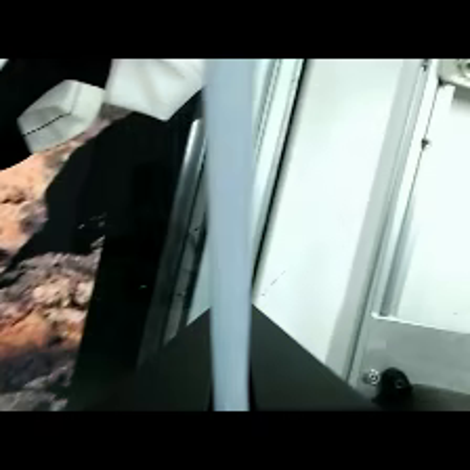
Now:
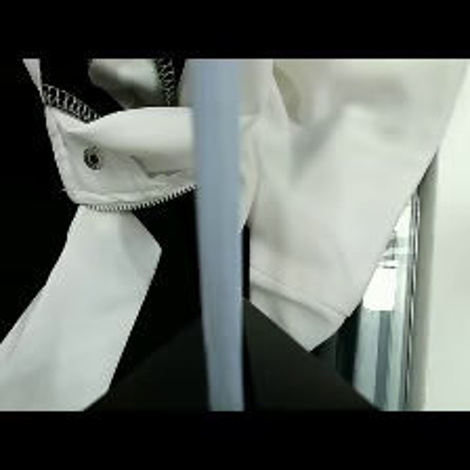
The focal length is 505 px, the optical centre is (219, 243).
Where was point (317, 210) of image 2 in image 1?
out of view
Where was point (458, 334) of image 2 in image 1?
[329, 120]
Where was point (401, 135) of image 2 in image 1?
out of view
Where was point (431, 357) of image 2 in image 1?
[299, 140]
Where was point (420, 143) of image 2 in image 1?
out of view
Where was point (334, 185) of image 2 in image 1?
out of view
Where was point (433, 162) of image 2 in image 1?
out of view
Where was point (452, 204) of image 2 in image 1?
out of view
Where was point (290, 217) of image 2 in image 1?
out of view
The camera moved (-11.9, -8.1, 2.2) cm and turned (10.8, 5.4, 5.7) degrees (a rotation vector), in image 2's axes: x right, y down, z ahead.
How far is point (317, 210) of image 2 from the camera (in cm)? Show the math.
Same point in image 1: out of view, so can't triangulate
Depth ≈ 28.5 cm
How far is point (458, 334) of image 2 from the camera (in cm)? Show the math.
Same point in image 1: (329, 120)
Lens distortion: small
Corrected for the turn = (329, 120) rotated by (-10.8, -5.4, -5.7) degrees = (270, 211)
Disparity in x = 270 - 458 = -188 px
Pixels from centre = 270 - 219 = 51 px
Depth = (focal length * move right - pixels from centre * move ahead) / disparity = (505 * (-11.9) - 51 * 2.2) / (-188) = (-6009.5 - 112.2) / (-188) = -6121.7 / (-188) = 32.6 cm
